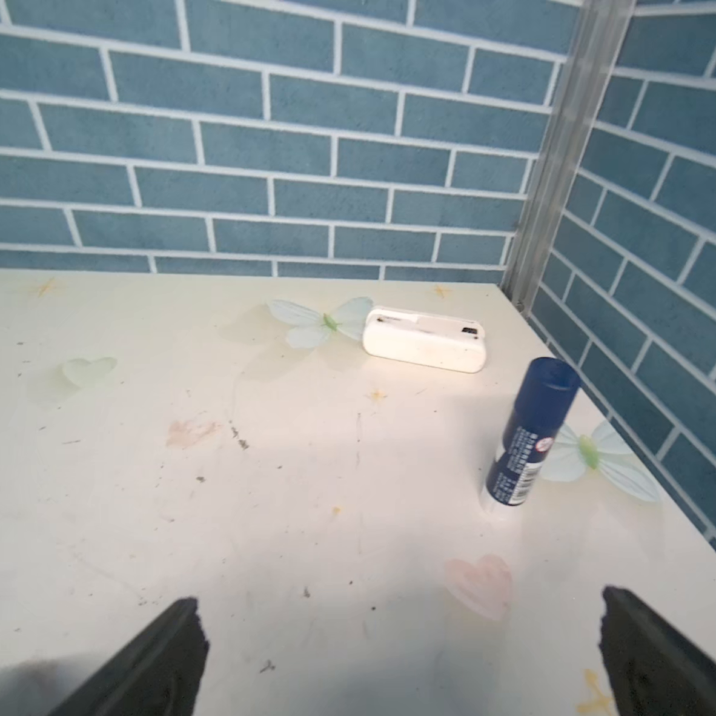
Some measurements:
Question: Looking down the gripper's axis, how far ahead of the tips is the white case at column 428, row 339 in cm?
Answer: 26.2 centimetres

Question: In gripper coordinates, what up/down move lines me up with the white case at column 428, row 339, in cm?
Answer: 4.0 centimetres down

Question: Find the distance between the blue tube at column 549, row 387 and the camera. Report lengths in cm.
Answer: 19.6 centimetres

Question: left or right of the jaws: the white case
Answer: right

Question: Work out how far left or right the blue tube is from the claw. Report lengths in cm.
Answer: 7.4 centimetres to the right

